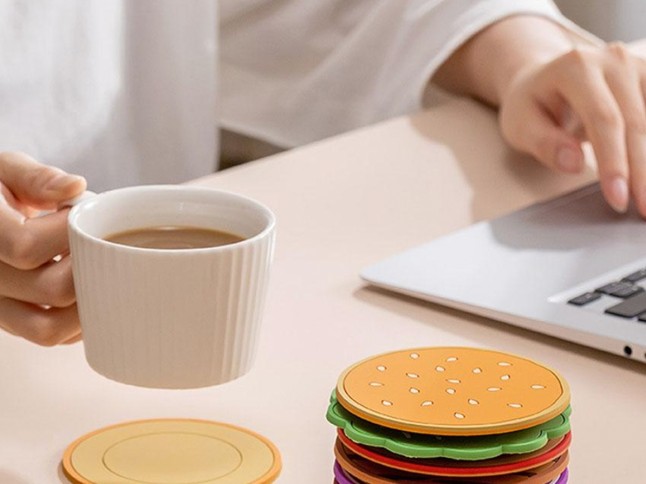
Prompt: What is the longest dimension of the green lettuce coaster @ (446,443) in centimeters? Leave out the unit.
Response: 10.0

Prompt: What distance is the green lettuce coaster @ (446,443) from the camera at in centimeters? Leave out the unit.
Response: 75.8

